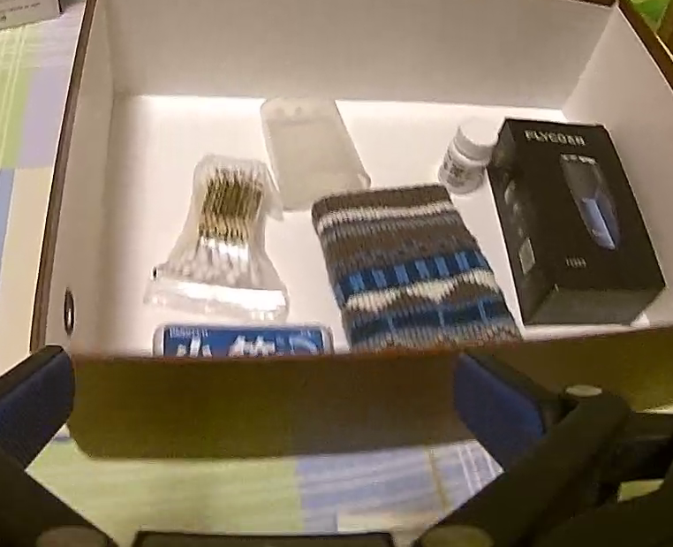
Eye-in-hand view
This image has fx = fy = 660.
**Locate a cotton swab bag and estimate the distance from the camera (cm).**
(x=222, y=244), 34.3 cm

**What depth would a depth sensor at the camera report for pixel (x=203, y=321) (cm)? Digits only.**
33.7

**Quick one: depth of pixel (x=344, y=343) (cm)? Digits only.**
34.6

